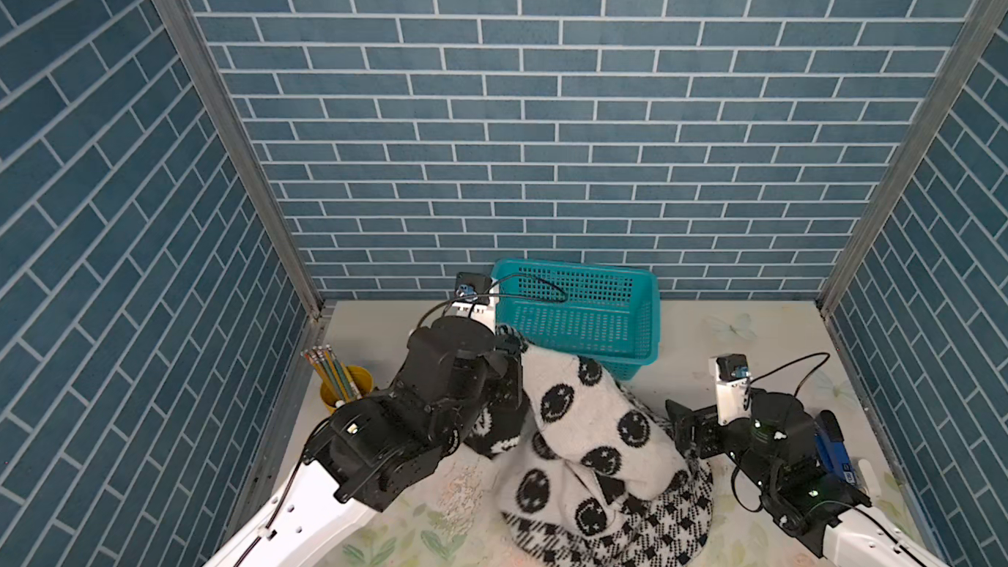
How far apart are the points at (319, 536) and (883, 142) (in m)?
1.088
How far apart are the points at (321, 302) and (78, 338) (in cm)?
61.8
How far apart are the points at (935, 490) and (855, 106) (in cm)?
67.9
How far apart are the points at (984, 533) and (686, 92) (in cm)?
83.8
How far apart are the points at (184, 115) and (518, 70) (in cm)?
52.4
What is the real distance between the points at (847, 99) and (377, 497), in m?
0.972
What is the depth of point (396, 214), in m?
1.088
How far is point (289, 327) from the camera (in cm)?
117.7
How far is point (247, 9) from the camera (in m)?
0.807
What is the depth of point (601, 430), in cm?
82.0
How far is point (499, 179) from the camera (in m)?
1.026
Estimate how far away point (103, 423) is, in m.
0.677
